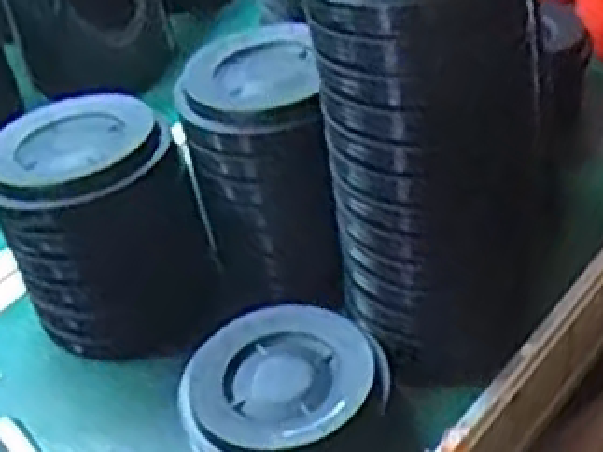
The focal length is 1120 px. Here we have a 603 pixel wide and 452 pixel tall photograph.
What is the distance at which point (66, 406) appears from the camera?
76.4cm

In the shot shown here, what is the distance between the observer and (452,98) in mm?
640

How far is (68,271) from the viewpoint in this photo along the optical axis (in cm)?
75.9

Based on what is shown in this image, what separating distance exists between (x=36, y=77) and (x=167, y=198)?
1.033 feet

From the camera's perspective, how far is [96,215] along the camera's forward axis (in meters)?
0.73

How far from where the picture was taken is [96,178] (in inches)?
28.27

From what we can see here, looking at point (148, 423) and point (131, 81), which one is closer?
point (148, 423)

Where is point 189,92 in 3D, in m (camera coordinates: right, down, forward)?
(-0.071, -0.086, 0.750)

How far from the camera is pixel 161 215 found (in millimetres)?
754

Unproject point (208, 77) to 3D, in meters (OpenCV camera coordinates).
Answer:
(-0.060, -0.097, 0.755)

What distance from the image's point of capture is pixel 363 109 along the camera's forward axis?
655mm

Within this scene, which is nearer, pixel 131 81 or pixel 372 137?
pixel 372 137

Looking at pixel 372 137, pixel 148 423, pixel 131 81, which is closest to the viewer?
pixel 372 137

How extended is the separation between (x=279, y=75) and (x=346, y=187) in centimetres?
10.2

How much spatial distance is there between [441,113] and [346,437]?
0.20m

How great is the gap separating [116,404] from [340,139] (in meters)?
0.24

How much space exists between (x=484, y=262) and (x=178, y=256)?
21.4cm

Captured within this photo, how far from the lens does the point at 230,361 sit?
69.1cm

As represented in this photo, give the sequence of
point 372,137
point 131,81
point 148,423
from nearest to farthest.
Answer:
point 372,137 < point 148,423 < point 131,81

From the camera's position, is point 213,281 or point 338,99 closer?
point 338,99

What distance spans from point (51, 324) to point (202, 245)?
0.12 meters

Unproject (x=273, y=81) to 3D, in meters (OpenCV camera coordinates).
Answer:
(-0.017, -0.094, 0.750)

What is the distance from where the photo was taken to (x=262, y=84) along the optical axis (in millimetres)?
750
